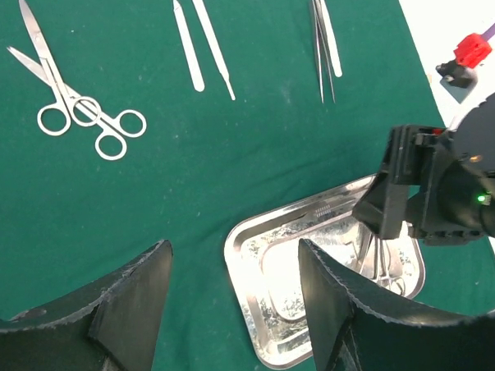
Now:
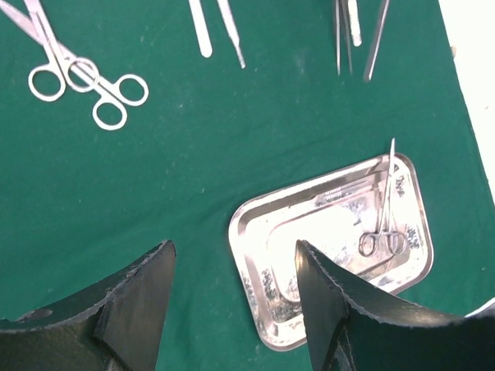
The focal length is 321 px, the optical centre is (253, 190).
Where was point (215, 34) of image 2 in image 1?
[207, 71]
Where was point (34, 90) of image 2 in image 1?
[42, 126]
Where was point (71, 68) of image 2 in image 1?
[75, 106]
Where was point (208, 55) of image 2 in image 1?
[200, 89]
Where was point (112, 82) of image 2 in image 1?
[113, 117]
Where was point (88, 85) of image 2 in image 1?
[91, 120]
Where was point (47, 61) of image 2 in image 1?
[54, 101]
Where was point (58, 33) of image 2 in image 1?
[65, 75]
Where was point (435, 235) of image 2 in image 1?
[425, 252]
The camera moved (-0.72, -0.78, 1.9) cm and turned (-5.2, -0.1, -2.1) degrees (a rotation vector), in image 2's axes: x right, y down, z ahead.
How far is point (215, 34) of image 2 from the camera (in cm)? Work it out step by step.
Same point in image 1: (207, 71)
Lens distortion: small
Without the rotation = (207, 71) rotated by (5.2, 0.1, 2.1) degrees = (211, 35)
Shift in x = 211 - 215 = -4 px, too small to triangulate
Estimated depth ≈ 31.7 cm
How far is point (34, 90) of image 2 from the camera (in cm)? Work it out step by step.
Same point in image 1: (42, 126)
Lens distortion: small
Without the rotation = (42, 126) rotated by (5.2, 0.1, 2.1) degrees = (41, 87)
Shift in x = 41 - 34 = 7 px, too small to triangulate
Estimated depth ≈ 26.5 cm
